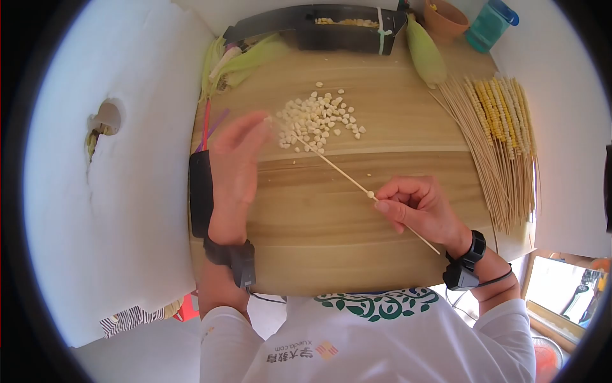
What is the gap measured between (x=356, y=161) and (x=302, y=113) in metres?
0.118

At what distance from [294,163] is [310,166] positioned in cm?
2.7

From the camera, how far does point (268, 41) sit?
0.313 m

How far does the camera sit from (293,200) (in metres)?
0.305

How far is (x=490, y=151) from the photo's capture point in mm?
265

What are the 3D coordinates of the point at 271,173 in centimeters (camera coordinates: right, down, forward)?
(-8.2, -2.6, 31.3)

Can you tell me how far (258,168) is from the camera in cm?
31.6

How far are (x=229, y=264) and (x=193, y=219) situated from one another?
15.1 cm

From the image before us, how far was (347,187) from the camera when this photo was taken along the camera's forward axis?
0.300m

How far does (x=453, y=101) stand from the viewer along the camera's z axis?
28.5 centimetres

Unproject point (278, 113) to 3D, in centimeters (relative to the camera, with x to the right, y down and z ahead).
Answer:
(-7.5, -13.1, 31.5)

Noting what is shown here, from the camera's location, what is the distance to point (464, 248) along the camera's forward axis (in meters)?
0.206

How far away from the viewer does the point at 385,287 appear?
27.9 centimetres

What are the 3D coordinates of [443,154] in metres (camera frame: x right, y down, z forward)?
(0.209, -0.060, 0.285)

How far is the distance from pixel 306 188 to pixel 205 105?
0.288m

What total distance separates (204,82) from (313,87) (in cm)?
25.2

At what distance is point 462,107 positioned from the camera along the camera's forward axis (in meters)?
0.281

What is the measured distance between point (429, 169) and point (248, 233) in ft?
1.057
